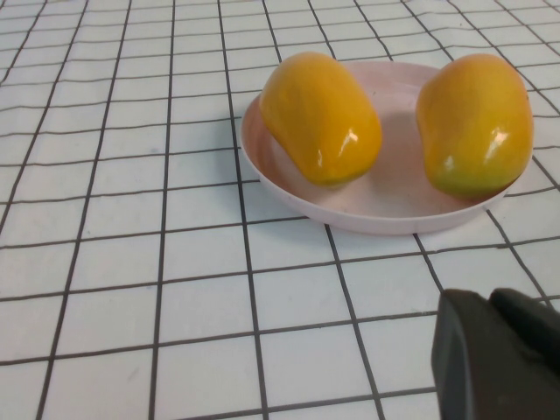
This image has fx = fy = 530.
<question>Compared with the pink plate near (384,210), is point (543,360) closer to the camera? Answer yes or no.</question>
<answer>yes</answer>
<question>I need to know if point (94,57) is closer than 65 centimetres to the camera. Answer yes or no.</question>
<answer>yes</answer>
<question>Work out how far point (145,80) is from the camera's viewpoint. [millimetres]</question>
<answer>454 millimetres</answer>
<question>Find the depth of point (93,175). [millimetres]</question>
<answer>358 millimetres</answer>
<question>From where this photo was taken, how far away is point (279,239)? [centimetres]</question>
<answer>30.4 centimetres</answer>
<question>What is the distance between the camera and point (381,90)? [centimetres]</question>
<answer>41.4 centimetres</answer>
